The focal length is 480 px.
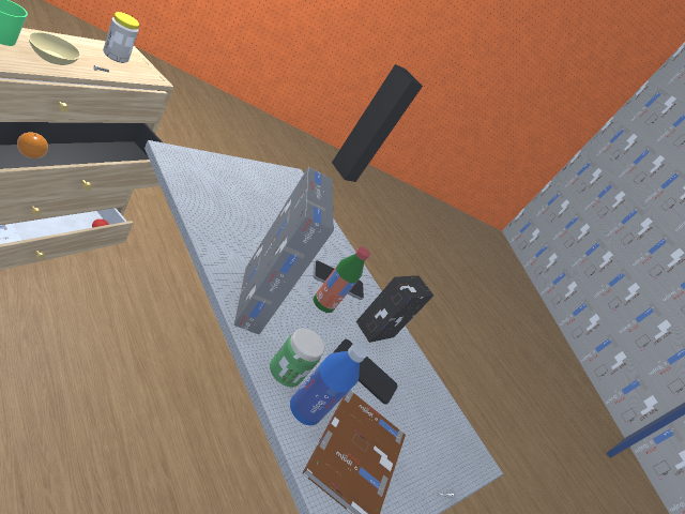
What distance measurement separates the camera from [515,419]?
255.1cm

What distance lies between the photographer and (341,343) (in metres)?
1.066

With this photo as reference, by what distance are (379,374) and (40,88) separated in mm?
1160

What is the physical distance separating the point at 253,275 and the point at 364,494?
0.453 m

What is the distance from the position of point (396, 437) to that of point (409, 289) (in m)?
0.312

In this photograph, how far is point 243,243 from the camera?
3.748 ft

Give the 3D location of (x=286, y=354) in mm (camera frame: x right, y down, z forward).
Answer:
(-102, 177, 869)

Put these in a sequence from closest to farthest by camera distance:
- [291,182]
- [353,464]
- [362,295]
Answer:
[353,464], [362,295], [291,182]

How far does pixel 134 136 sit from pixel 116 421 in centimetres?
97.2

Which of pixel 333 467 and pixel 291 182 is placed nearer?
pixel 333 467

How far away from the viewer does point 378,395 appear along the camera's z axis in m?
1.010

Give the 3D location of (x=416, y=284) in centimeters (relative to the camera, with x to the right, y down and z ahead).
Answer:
(17.2, 6.3, 110.8)

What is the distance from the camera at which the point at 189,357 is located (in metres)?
1.731

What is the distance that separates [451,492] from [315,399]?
34.5 centimetres

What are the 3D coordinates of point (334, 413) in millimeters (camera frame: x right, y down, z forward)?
(-15, 299, 915)

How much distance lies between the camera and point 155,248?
6.625ft

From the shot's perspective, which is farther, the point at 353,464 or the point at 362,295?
the point at 362,295

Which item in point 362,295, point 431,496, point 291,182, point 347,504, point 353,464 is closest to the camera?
point 347,504

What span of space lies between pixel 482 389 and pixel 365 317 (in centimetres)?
170.0

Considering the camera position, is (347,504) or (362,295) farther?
(362,295)

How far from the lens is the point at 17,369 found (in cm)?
138.5

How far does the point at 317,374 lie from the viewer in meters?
0.826

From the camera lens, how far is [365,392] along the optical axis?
1008mm
